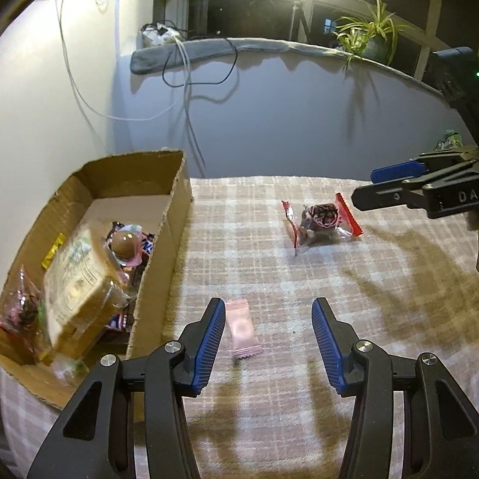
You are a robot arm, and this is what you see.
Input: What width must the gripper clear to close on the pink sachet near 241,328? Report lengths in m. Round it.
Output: About 0.02 m.
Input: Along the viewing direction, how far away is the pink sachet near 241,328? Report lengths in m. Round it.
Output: Around 0.17 m.
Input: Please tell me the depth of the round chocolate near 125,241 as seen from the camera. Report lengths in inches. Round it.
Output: 7 in or so.
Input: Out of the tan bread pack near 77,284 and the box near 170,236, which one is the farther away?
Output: It's the box.
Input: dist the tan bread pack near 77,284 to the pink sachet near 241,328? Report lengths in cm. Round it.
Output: My estimate is 14 cm.
